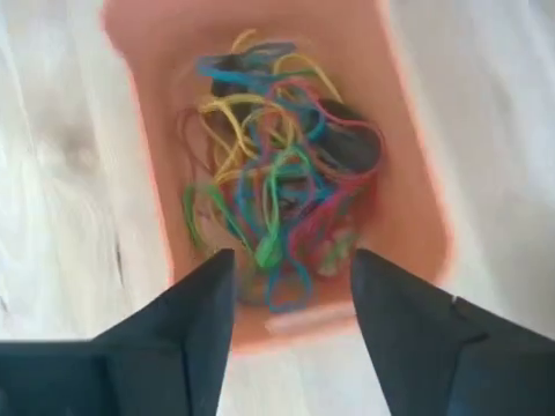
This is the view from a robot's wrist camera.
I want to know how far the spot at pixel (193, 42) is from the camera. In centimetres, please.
24.8 centimetres.
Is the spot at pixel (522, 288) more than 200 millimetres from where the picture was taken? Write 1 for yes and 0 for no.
1
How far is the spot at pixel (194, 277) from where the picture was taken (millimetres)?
81 millimetres.
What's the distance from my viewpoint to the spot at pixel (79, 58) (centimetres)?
26.5 centimetres.
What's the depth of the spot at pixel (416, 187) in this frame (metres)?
0.197 metres.
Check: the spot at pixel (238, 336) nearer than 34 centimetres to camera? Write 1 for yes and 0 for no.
1
